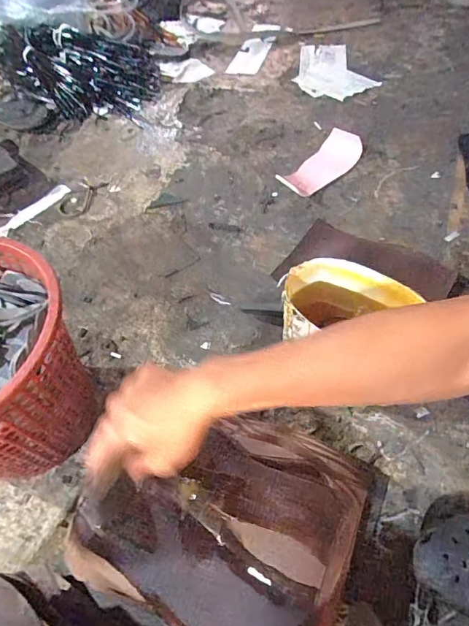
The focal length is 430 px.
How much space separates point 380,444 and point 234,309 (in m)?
0.303

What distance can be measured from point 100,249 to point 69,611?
0.564m

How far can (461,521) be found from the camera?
48.1 centimetres

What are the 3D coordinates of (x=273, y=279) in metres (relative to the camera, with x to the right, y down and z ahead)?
(0.067, -0.058, 0.738)

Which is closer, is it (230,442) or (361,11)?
(230,442)

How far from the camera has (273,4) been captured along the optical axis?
4.225ft

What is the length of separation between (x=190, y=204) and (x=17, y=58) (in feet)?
2.266

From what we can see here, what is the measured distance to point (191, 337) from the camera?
69.6cm

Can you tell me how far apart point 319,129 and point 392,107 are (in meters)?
0.189

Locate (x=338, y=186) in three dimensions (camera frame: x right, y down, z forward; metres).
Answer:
(0.207, -0.250, 0.844)

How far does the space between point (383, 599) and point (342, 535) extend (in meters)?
0.102

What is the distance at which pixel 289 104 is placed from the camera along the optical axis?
101.2 cm

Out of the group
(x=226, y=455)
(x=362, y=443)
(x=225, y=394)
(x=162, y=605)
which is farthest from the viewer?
(x=362, y=443)

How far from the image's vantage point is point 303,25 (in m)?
1.181

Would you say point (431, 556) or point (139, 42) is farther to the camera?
point (139, 42)

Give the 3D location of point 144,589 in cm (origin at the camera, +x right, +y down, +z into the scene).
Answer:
(-9.1, 28.0, 45.0)

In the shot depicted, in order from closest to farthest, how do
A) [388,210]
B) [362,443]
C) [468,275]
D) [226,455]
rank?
1. [226,455]
2. [362,443]
3. [468,275]
4. [388,210]

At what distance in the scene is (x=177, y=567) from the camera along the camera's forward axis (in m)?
0.449

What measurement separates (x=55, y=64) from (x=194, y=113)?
0.369m

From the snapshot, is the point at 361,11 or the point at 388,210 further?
the point at 361,11

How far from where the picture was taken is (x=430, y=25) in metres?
1.171

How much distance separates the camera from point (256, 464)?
0.498m

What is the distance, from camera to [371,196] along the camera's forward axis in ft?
2.710
